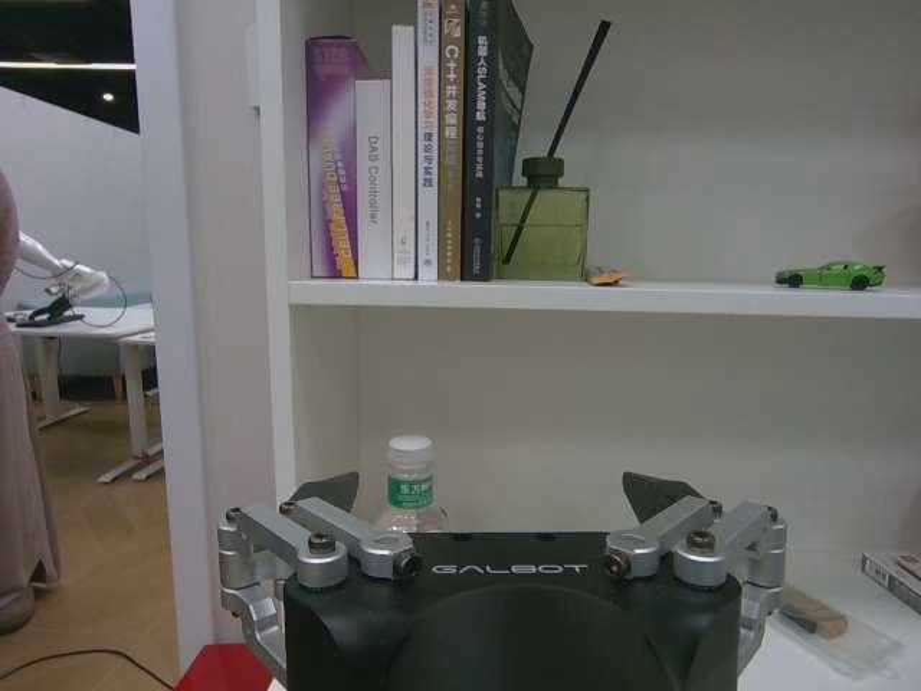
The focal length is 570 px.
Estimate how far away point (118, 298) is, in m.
2.955
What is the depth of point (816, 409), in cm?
70.0
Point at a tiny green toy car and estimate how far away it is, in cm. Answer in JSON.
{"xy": [839, 274], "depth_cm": 49.2}
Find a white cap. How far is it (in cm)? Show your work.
Pixel: (410, 452)
Opposite edges: (389, 452), (432, 452)
Apparent span = 432 − 389 = 43 px
Real span ≈ 3.8 cm
Distance = focal length × real span ÷ apparent span = 570 × 3.8 ÷ 43 = 50.4 cm
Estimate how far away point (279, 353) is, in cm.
46.6
